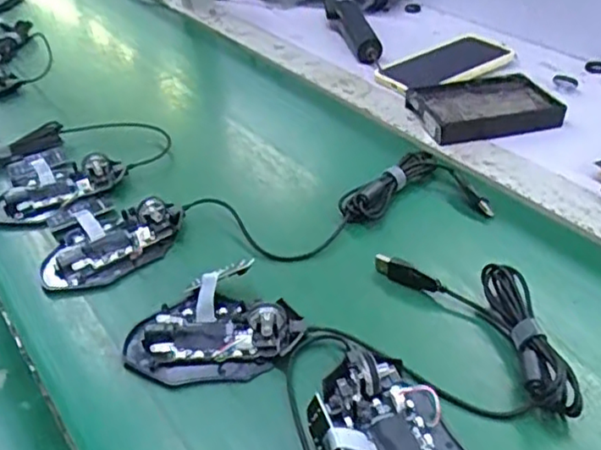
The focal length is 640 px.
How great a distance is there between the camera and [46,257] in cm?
50.1

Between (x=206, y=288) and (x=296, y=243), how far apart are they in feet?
0.543

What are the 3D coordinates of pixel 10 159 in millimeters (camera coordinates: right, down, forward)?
(-275, -62, 607)

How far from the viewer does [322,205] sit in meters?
0.592

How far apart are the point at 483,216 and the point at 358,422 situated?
23.2 centimetres

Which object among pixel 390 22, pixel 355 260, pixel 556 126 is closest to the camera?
pixel 355 260

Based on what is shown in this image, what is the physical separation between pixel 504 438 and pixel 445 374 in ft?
0.183

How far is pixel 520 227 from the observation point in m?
0.513

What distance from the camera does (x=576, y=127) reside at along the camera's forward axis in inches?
25.21

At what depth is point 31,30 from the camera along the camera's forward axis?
0.824 meters

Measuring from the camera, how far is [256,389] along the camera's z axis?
404 millimetres

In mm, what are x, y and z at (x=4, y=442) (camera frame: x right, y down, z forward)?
(-174, 128, 376)

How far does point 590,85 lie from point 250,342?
513mm

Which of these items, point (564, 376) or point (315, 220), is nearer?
point (564, 376)

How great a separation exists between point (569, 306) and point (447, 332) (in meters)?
0.087

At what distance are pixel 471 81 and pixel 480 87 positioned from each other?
0.67 inches

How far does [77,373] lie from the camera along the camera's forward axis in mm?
425

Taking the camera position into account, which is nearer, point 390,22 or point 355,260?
point 355,260

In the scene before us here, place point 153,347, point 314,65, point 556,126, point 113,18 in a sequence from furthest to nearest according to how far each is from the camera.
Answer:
point 113,18 → point 314,65 → point 556,126 → point 153,347

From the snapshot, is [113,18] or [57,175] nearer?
[57,175]

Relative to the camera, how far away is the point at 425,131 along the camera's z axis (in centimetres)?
63.4

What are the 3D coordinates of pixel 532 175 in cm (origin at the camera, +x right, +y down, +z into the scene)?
(21.0, -4.5, 57.7)

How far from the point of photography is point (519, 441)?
364mm
